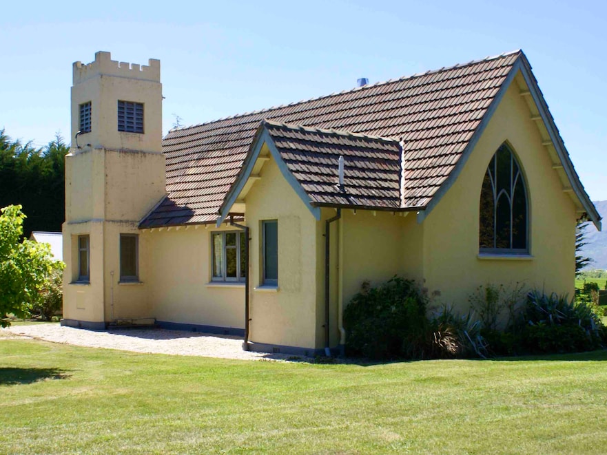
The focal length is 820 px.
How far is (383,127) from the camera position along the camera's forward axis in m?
19.5

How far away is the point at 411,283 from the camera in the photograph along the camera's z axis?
16594 millimetres

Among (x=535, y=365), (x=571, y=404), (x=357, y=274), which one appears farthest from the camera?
(x=357, y=274)

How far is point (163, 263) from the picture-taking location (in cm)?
2353

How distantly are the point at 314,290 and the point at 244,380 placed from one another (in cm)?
377

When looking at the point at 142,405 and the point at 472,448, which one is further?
the point at 142,405

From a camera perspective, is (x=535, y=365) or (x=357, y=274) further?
(x=357, y=274)

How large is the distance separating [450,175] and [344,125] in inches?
193

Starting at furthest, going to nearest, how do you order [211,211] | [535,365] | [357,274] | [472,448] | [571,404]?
[211,211] → [357,274] → [535,365] → [571,404] → [472,448]

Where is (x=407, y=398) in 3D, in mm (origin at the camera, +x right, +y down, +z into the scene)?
(1305, 2153, 10363)

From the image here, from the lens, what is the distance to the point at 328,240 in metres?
16.0

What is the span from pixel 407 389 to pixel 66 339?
12065 millimetres

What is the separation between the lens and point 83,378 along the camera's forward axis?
13171 millimetres

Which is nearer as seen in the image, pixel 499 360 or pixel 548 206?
pixel 499 360

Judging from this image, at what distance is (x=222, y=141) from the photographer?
2475 centimetres

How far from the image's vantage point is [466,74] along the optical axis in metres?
19.0

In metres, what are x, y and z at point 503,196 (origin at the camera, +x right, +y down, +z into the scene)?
(4.47, -0.69, 18.42)

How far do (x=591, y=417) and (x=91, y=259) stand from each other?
55.1ft

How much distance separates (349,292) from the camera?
1631cm

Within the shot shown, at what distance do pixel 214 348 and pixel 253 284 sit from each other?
6.00 ft

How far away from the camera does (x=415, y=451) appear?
315 inches

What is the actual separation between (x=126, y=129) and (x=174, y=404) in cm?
1483

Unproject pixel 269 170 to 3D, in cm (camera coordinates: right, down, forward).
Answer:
(-71, -118, 1694)
